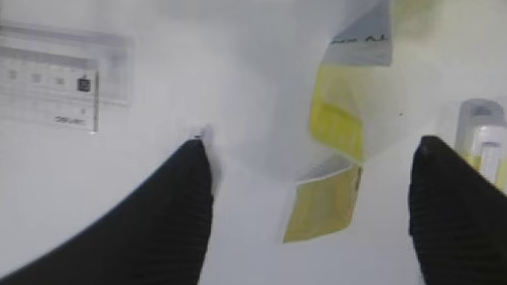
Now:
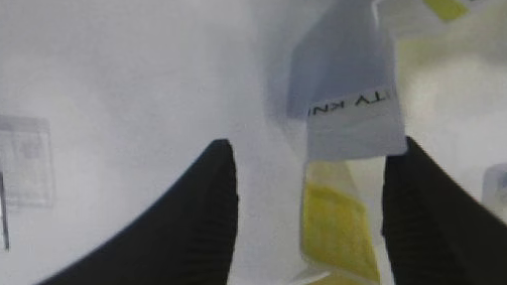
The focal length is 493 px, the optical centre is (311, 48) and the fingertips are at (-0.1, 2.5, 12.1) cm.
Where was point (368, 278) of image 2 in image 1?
[354, 158]
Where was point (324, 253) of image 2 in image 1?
[325, 138]
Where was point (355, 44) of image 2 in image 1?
out of view
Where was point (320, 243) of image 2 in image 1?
[323, 131]
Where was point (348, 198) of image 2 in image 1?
[350, 115]
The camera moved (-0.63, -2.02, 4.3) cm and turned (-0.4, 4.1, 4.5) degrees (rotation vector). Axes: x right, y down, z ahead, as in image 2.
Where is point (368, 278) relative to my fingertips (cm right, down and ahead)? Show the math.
Match in image 1: (354, 158)
Lens distortion: small
With the camera's turn undone = (354, 158) rotated by (0.4, -4.1, -4.5) degrees = (327, 152)
Shift in y = 152 - 278 = -126 px
Pixels from centre = 152 - 48 = 104 px
Depth = (focal length * move down - pixels from centre * move ahead) / shift = (493 * (-2.02) - 104 * 4.3) / (-126) = (-995.86 - 447.2) / (-126) = -1443.06 / (-126) = 11.5 cm
Right of the camera = (x - centre x) * depth / focal length = (368 - 311) * 11.5 / 493 = 1.3 cm
Down from the camera = (y - centre y) * depth / focal length = (278 - 48) * 11.5 / 493 = 5.4 cm
Offset = (right, down, depth) - fingertips = (1.3, 5.4, 11.5) - (-0.1, 2.5, 12.1) = (1.4, 2.9, -0.6) cm
Is that point where the fingertips would close? no
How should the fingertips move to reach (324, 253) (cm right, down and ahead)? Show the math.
Match in image 1: (325, 138)
Lens distortion: small
With the camera's turn undone = (325, 138) rotated by (0.4, -4.1, -4.5) degrees = (297, 134)
Shift in y = 134 - 253 = -119 px
Pixels from centre = 134 - 48 = 86 px
Depth = (focal length * move down - pixels from centre * move ahead) / shift = (493 * (-2.02) - 86 * 4.3) / (-119) = (-995.86 - 369.8) / (-119) = -1365.66 / (-119) = 11.5 cm
Right of the camera = (x - centre x) * depth / focal length = (324 - 311) * 11.5 / 493 = 0.3 cm
Down from the camera = (y - centre y) * depth / focal length = (253 - 48) * 11.5 / 493 = 4.8 cm
Offset = (right, down, depth) - fingertips = (0.3, 4.8, 11.5) - (-0.1, 2.5, 12.1) = (0.4, 2.3, -0.6) cm
Is that point where the fingertips would close? maybe
